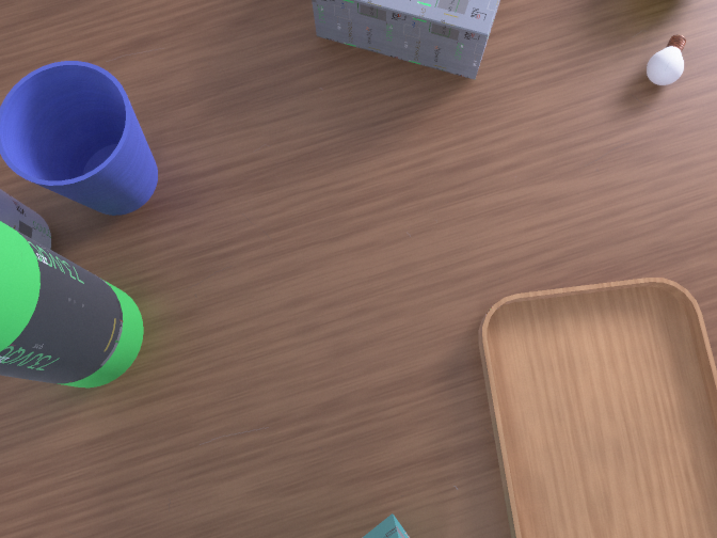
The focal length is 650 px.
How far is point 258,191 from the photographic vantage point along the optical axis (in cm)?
49.0

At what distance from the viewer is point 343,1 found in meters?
0.467

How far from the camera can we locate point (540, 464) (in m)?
0.434

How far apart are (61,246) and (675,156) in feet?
1.534

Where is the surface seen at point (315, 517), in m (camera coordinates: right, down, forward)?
(-0.029, 0.166, 0.432)

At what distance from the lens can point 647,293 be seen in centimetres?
46.2

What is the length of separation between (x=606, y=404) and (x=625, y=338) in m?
0.048

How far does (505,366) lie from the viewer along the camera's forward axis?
0.451 metres

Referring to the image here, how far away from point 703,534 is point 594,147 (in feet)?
0.909

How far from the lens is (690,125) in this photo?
1.627 feet

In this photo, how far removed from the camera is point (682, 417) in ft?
1.443

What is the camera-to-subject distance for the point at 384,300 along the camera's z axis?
1.533 ft

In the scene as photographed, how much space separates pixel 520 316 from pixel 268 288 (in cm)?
18.2

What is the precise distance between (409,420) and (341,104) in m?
0.246

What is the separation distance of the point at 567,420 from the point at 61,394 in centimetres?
35.3

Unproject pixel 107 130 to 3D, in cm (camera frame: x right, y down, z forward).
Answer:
(-18.8, -10.4, 48.1)

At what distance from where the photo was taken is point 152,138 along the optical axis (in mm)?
503

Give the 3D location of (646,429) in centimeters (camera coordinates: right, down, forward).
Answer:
(19.4, 10.8, 43.9)
